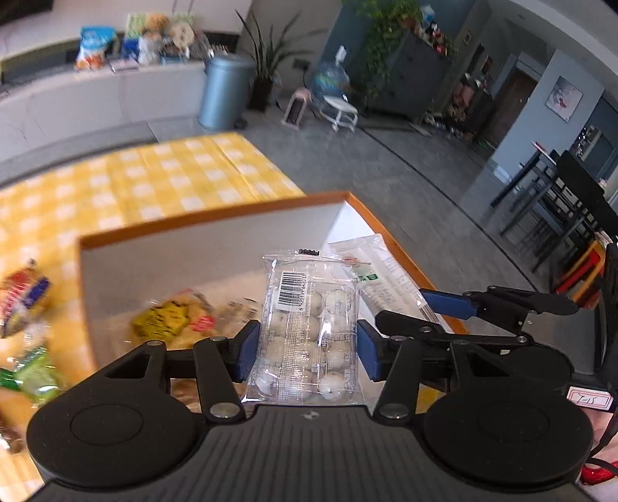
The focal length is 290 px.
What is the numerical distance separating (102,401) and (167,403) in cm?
1.8

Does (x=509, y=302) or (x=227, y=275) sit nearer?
(x=509, y=302)

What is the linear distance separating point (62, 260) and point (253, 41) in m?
1.801

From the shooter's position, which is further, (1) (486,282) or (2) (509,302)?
(1) (486,282)

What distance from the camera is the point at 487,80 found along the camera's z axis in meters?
3.526

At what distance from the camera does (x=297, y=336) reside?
14.0cm

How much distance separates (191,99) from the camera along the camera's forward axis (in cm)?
131.0

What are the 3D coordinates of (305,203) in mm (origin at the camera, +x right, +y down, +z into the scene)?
(-4, -55, 289)

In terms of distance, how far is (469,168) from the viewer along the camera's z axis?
271.5cm

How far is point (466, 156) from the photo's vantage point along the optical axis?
3.064 metres

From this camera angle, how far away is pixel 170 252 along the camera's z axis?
22.7cm

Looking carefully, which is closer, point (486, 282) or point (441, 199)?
point (486, 282)

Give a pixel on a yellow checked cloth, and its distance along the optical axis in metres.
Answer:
(162, 182), 0.392 metres

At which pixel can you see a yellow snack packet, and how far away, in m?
[167,316], 0.215 m

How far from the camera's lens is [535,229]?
2.343 meters

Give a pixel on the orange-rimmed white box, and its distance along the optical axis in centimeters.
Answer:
(215, 247), 25.9 centimeters

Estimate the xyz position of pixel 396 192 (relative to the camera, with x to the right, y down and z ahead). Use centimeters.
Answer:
(49.3, -37.7, 156.7)

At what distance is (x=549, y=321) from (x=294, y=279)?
0.168 metres

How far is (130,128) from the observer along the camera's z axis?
1156 millimetres

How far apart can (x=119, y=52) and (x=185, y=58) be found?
392mm
